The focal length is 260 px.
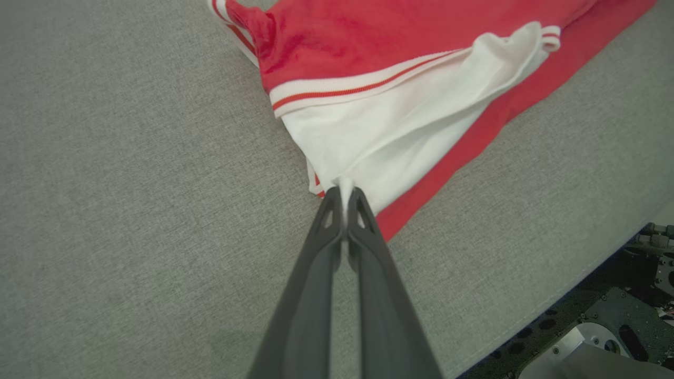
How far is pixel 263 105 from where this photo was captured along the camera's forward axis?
176 millimetres

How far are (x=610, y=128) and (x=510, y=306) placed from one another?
0.156m

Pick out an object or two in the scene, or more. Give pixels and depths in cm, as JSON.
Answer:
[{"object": "white sleeve", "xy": [395, 137], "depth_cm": 13.0}]

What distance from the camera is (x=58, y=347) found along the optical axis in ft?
0.456

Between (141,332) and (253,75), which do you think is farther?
(253,75)

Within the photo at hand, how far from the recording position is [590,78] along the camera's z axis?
191mm

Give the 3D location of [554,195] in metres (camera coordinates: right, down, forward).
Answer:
(0.152, 0.010, 0.175)

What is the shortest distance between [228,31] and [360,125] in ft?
0.424

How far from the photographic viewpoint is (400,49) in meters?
0.166

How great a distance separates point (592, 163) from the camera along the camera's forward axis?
181 mm

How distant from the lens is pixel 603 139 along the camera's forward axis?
184mm

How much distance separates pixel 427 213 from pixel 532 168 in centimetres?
8.4

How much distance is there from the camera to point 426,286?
6.31 inches

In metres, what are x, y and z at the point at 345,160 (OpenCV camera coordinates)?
(0.005, -0.012, 0.142)

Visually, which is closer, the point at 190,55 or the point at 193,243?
the point at 193,243

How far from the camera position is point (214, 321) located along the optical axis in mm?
148

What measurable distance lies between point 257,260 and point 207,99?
11.5 centimetres
